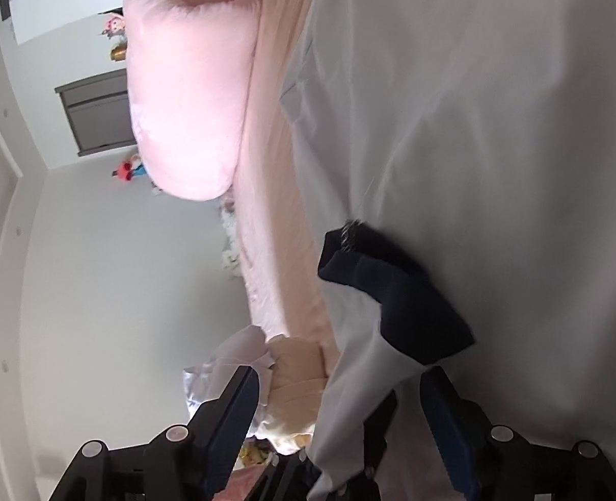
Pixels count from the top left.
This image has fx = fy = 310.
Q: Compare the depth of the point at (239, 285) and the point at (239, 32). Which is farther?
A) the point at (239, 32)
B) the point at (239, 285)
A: B
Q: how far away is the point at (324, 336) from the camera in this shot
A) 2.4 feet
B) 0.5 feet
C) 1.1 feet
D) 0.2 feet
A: C
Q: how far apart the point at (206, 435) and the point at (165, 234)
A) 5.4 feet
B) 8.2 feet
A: B
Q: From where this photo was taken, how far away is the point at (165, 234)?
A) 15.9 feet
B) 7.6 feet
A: B
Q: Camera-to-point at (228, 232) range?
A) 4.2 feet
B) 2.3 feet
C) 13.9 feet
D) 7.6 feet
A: D
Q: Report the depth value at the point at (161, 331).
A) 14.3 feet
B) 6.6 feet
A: B
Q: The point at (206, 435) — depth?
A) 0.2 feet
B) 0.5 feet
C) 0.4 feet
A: A
